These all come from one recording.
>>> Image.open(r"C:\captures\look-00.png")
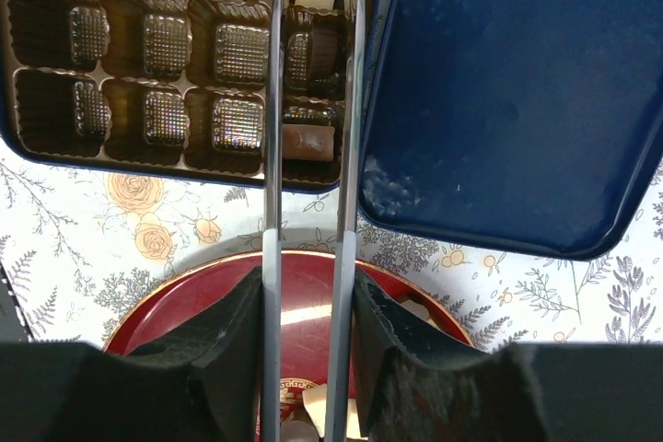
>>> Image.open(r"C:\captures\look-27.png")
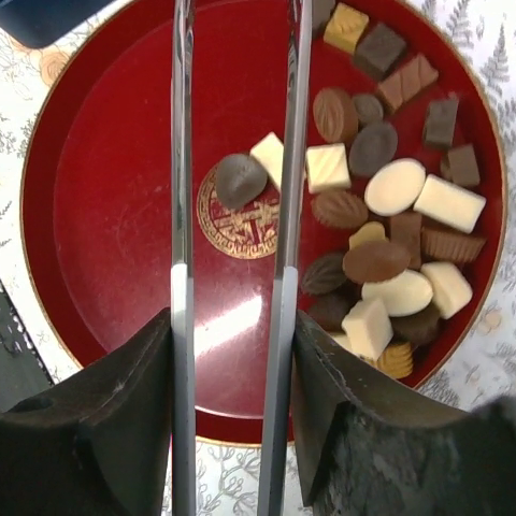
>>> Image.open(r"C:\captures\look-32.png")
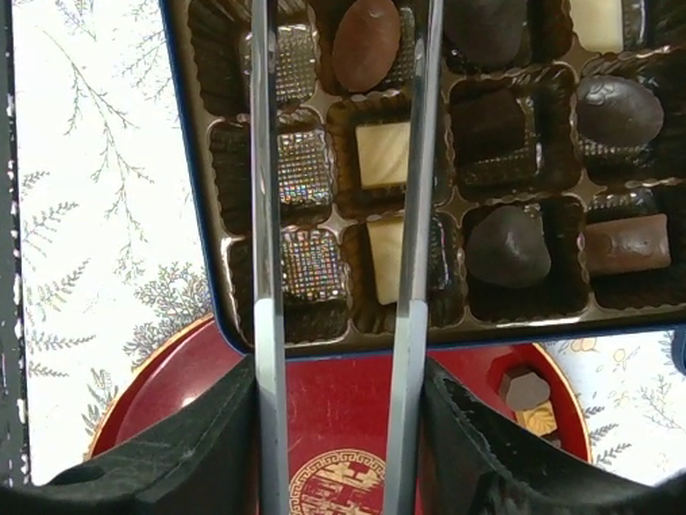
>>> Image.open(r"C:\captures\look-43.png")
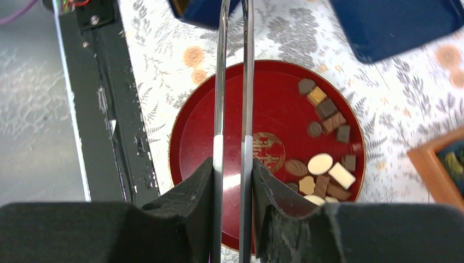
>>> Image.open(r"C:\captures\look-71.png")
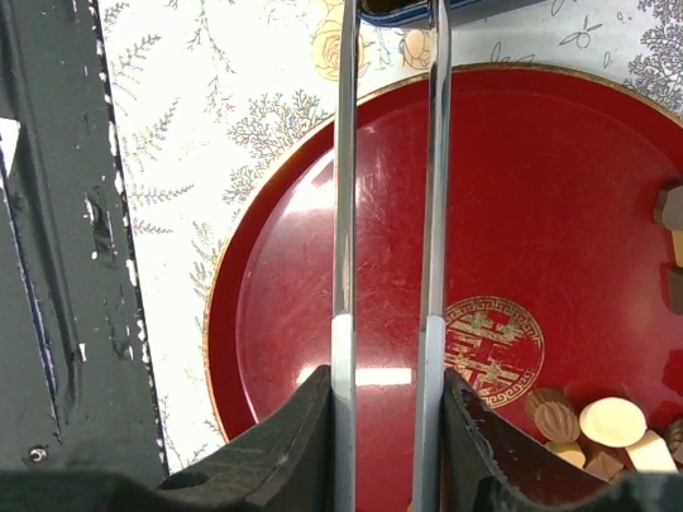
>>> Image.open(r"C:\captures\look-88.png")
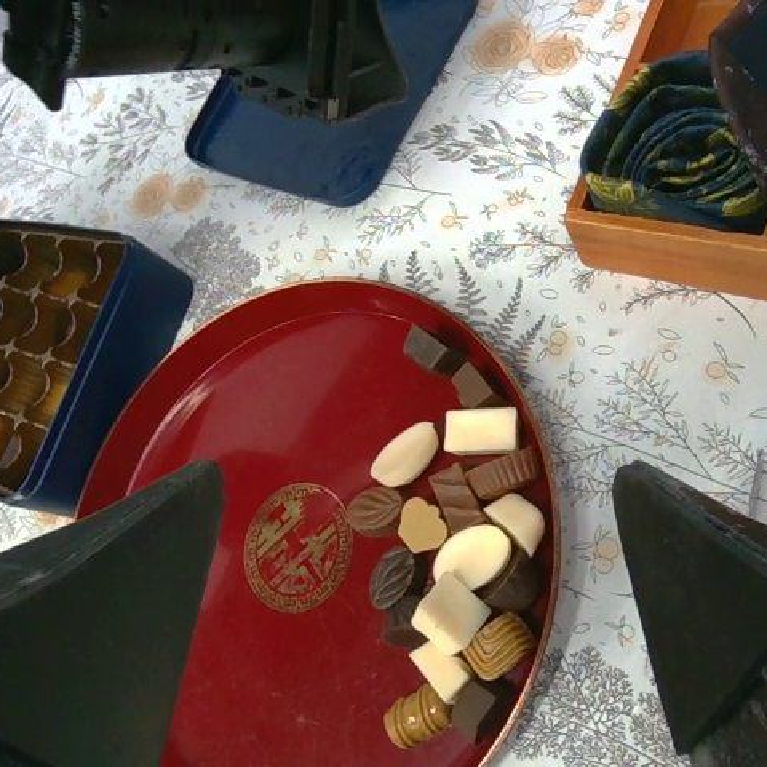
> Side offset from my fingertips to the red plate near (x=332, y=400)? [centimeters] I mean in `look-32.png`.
It's 0.5 cm left.
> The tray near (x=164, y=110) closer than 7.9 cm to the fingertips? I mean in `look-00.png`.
No
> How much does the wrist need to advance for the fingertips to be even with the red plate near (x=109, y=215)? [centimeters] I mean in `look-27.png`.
15.2 cm more.
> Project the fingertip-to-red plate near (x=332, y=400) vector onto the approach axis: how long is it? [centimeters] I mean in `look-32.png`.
About 9.0 cm.
